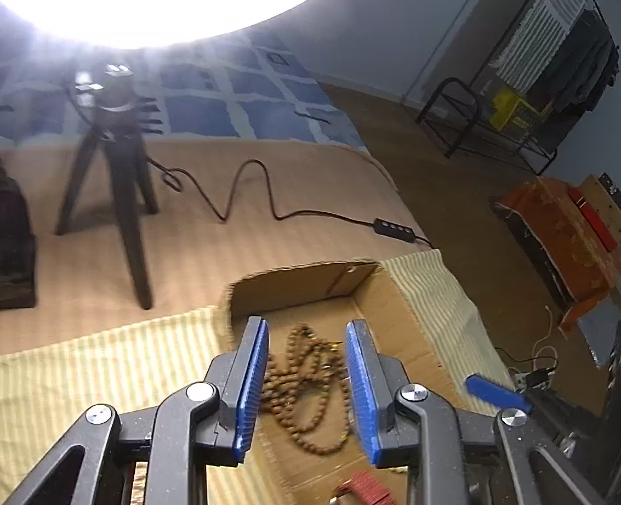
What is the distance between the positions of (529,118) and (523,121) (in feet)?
0.207

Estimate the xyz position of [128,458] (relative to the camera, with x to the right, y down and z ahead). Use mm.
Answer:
(-44, 51, 62)

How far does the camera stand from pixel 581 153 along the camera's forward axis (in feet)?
6.700

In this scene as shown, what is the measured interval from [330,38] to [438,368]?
5.389 feet

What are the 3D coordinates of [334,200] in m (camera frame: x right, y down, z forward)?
(0.033, -0.073, 0.474)

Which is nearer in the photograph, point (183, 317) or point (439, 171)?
point (183, 317)

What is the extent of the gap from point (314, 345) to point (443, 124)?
82.89 inches

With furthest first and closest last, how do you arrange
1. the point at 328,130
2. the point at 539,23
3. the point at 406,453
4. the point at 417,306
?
the point at 539,23 → the point at 328,130 → the point at 417,306 → the point at 406,453

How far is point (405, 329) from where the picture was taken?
31.4cm

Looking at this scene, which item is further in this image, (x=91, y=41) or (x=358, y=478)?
(x=358, y=478)

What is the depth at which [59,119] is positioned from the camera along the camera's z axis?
36.6cm

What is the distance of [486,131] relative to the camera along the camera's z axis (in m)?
2.205

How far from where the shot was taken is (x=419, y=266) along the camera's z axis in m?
0.454

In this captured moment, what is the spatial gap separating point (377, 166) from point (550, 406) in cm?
49.2

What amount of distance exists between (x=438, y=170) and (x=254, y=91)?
44.96 inches

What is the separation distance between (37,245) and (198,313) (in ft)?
0.601

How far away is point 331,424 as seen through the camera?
0.270m

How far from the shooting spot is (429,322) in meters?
0.393

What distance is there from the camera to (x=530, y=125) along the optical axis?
1814 millimetres

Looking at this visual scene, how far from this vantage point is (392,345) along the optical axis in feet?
1.073

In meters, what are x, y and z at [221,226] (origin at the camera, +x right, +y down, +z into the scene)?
(-0.099, -0.028, 0.366)

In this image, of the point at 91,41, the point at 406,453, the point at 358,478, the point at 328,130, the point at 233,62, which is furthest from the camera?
the point at 233,62

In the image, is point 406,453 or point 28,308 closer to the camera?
point 406,453
